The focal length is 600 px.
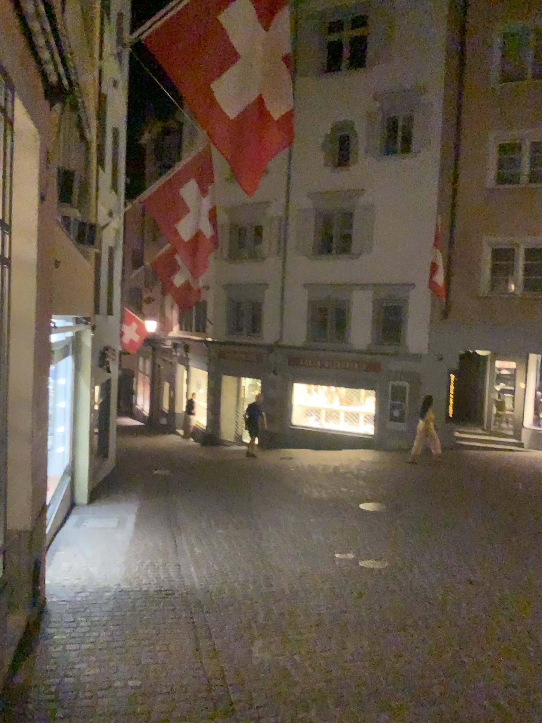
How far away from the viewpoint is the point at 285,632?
4.28 metres

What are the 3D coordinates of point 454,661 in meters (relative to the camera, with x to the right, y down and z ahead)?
(1.17, 1.95, 3.84)

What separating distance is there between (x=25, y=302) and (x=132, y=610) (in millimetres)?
2472

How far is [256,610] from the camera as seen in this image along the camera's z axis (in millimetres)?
4703

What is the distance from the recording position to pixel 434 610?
4715mm

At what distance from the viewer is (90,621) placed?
14.6ft

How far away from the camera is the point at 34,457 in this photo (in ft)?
14.3

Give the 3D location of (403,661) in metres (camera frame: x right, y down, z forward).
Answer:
(0.85, 1.95, 3.84)

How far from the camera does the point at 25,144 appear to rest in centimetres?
355

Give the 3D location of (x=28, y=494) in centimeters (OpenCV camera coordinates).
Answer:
(-166, 97, 416)

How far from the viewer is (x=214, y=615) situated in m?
4.59

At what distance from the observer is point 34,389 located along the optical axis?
4.38 m

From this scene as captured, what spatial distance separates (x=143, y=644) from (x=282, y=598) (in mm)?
1278

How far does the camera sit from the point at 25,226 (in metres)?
3.98
